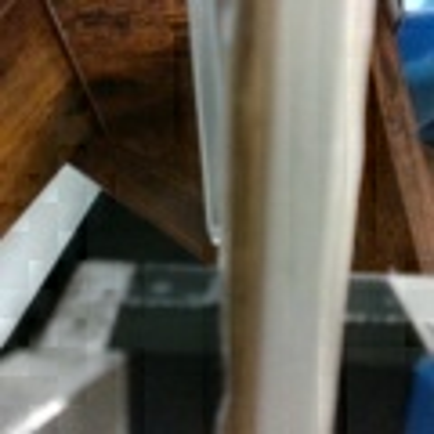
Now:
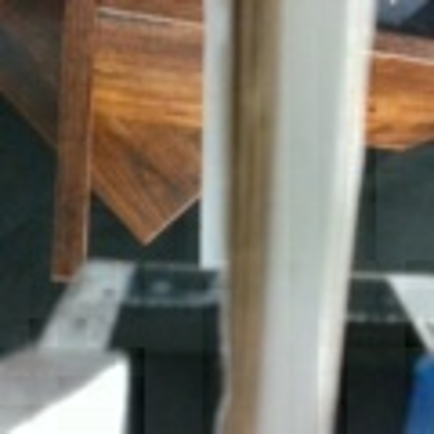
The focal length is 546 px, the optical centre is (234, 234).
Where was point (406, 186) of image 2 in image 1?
out of view
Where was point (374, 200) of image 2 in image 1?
out of view
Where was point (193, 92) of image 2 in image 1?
out of view
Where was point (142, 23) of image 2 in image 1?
out of view
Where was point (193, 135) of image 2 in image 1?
out of view
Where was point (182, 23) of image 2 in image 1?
out of view
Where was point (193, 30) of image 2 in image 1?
out of view
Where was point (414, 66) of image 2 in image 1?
out of view
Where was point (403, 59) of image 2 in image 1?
out of view
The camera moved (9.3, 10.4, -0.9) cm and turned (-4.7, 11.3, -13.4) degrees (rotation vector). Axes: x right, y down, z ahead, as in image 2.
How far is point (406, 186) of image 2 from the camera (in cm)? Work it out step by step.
In image 1: out of view, so can't triangulate
Depth by eye ≈ 60.2 cm
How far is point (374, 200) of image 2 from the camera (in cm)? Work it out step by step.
In image 1: out of view, so can't triangulate
Depth by eye ≈ 60.6 cm
